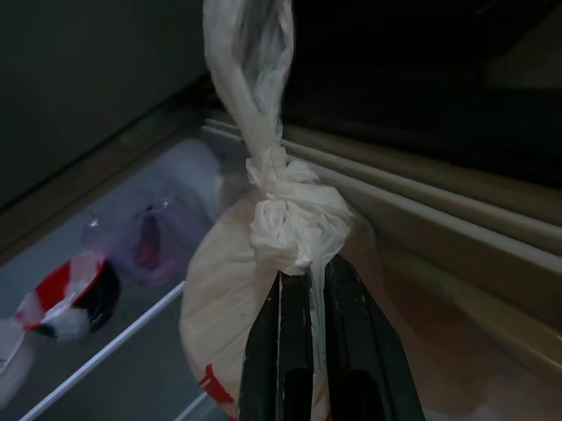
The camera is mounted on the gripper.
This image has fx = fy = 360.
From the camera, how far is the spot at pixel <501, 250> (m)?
0.090 meters.
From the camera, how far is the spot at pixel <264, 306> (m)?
0.083 meters.
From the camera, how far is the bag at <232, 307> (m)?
0.135 meters.
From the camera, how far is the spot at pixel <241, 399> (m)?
0.066 meters.
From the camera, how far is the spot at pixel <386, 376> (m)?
0.068 meters.
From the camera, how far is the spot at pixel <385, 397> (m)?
0.065 meters.
